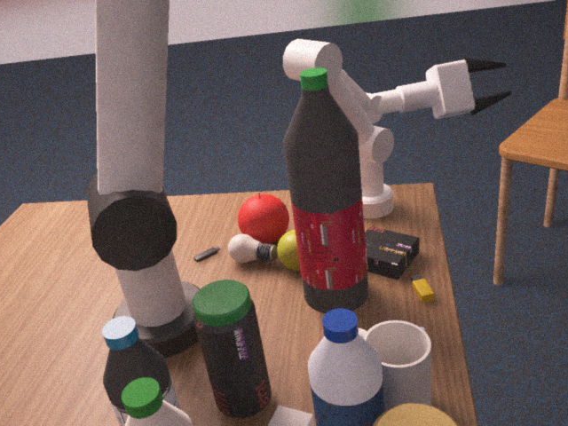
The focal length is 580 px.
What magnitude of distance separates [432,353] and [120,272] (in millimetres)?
383

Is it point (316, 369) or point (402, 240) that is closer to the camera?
point (316, 369)

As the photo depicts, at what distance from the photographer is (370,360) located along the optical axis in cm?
50.5

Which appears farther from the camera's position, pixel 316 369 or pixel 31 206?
pixel 31 206

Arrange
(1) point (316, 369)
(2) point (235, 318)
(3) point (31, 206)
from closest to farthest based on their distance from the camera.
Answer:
(1) point (316, 369) → (2) point (235, 318) → (3) point (31, 206)

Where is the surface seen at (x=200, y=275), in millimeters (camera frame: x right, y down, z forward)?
(-128, 95, 870)

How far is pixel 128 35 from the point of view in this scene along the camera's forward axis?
0.560 metres

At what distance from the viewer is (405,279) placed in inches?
31.64

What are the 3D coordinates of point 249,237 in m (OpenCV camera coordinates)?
(-0.052, 0.037, 0.872)

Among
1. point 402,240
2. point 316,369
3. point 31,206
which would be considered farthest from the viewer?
point 31,206

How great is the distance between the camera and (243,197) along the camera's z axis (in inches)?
41.97

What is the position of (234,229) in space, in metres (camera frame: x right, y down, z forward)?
(-0.084, 0.028, 0.973)

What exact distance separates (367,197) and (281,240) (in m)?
0.184

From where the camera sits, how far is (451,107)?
3.679 feet

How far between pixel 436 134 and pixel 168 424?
2.545 m

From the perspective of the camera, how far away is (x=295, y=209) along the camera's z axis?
0.704 metres

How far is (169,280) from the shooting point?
71.0 centimetres

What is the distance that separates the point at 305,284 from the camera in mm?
762

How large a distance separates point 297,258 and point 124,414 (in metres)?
0.359

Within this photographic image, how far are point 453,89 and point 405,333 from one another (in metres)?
0.661

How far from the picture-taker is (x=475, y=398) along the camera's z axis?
57.31 inches

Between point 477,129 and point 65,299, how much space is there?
236.0 centimetres
